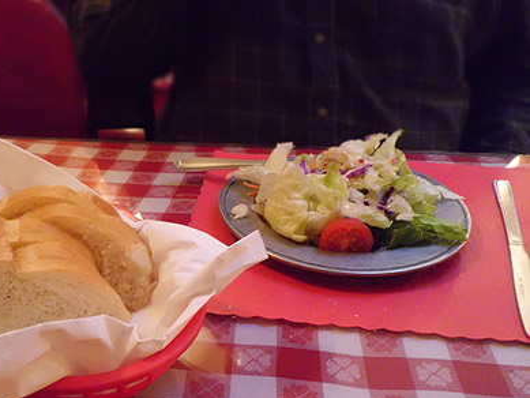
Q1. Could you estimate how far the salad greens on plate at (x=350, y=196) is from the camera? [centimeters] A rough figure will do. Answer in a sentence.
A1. The salad greens on plate at (x=350, y=196) appears at a camera distance of 52 centimeters.

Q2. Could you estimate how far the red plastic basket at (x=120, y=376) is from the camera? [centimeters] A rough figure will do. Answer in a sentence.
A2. The red plastic basket at (x=120, y=376) appears at a camera distance of 35 centimeters.

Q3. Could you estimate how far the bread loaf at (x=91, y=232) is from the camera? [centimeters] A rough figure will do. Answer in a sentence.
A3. The bread loaf at (x=91, y=232) appears at a camera distance of 40 centimeters.

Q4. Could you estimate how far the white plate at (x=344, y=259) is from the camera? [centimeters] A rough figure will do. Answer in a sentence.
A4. The white plate at (x=344, y=259) appears at a camera distance of 47 centimeters.

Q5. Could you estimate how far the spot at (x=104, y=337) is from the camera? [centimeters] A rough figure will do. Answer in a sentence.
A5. The spot at (x=104, y=337) appears at a camera distance of 34 centimeters.

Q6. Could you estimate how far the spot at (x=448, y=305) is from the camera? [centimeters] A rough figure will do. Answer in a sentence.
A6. The spot at (x=448, y=305) appears at a camera distance of 45 centimeters.

